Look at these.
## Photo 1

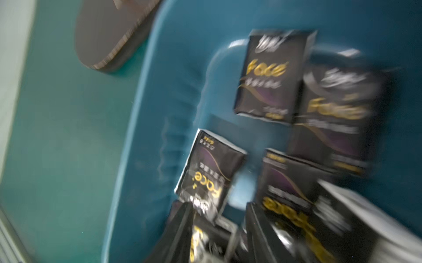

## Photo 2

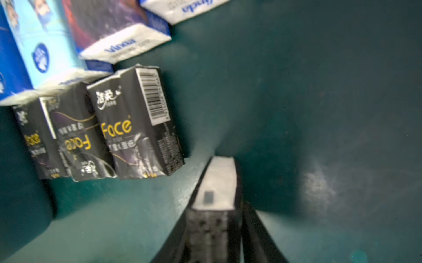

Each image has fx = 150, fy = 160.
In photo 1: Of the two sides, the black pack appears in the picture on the right.
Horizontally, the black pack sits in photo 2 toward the left.
